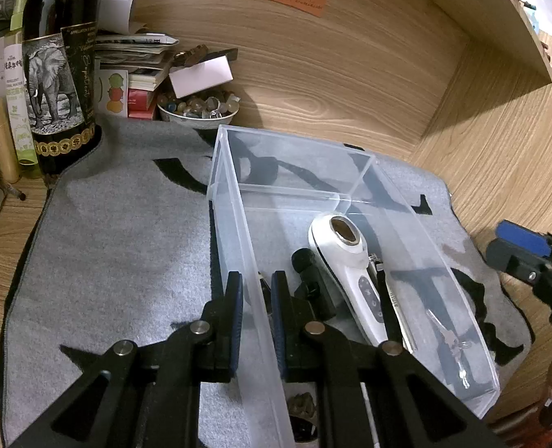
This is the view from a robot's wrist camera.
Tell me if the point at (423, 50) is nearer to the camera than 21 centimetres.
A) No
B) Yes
A
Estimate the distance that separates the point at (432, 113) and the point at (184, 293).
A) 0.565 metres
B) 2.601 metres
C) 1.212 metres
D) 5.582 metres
A
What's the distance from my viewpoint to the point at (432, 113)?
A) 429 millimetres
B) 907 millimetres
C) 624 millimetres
A
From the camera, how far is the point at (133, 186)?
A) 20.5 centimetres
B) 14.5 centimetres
A
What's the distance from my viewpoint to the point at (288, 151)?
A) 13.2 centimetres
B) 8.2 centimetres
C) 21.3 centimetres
C
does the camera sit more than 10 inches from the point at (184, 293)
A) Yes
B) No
B
